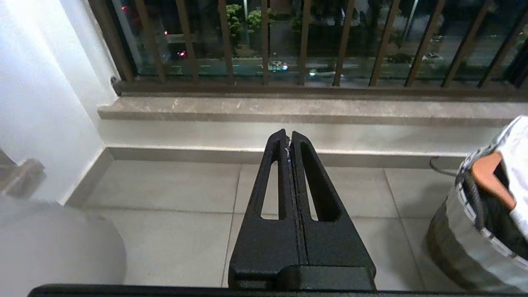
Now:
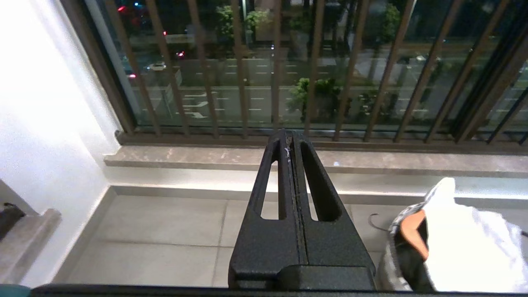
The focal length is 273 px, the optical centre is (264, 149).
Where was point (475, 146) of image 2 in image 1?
out of view
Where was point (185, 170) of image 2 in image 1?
[193, 124]
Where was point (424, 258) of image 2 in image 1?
[509, 206]
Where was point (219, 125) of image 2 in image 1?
[235, 72]
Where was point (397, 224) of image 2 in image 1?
[467, 168]
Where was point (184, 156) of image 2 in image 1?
[192, 106]
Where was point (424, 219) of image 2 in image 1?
[501, 162]
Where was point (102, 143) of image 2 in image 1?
[96, 92]
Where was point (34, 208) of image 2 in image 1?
[10, 155]
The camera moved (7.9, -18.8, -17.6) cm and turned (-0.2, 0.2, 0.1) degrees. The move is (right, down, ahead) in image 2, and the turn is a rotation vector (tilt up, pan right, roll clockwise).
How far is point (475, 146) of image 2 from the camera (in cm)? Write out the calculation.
Match in image 1: out of view, so can't triangulate
Estimated depth ≈ 108.9 cm
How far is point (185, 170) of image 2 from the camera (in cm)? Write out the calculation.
Match in image 1: (193, 124)
Lens distortion: small
Without the rotation = (193, 124) rotated by (0.2, -0.2, -0.1) degrees = (192, 123)
Disparity in y = 123 - 170 = -47 px
Pixels from centre = 123 - 149 = -26 px
Depth = (focal length · move down - pixels from centre · move ahead) / disparity = (273 · (-18.8) - (-26) · (-17.6)) / (-47) = (-5132.4 - 457.6) / (-47) = -5590 / (-47) = 118.9 cm
